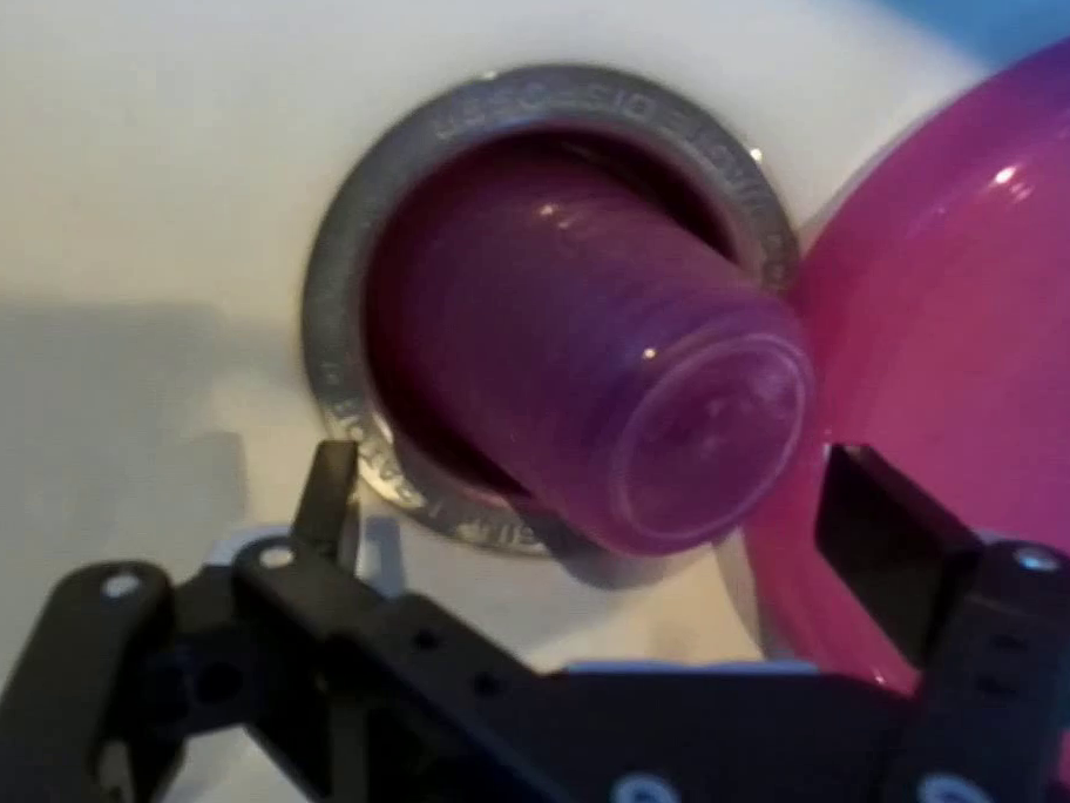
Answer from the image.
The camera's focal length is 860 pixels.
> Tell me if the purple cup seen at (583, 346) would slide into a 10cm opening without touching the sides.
Yes
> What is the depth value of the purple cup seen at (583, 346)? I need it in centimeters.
About 16.1cm
